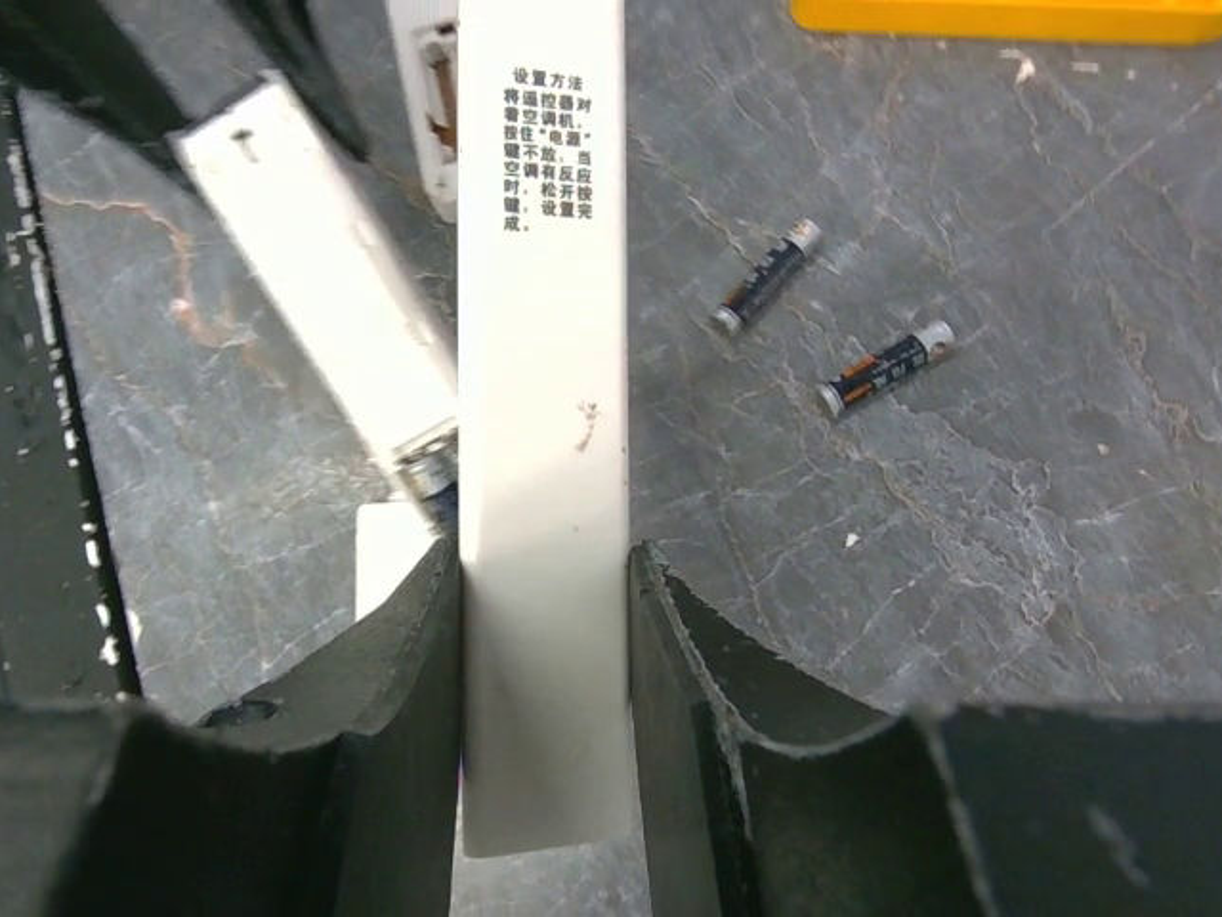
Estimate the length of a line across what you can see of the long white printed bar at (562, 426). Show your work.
Physical size ≈ 2.7 cm
Opposite edges: (463, 428), (625, 426)
Size in pixels = sqrt((625 - 463)^2 + (428 - 426)^2) = 162 px
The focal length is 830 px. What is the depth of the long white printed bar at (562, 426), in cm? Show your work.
Depth = focal length * physical size / size in pixels = 830 * 2.7 / 162 = 13.8 cm
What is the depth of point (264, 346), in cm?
27.8
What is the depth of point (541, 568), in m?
0.13
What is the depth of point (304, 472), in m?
0.27
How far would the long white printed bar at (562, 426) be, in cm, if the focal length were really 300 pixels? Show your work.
Depth = focal length * physical size / size in pixels = 300 * 2.7 / 162 = 5.0 cm
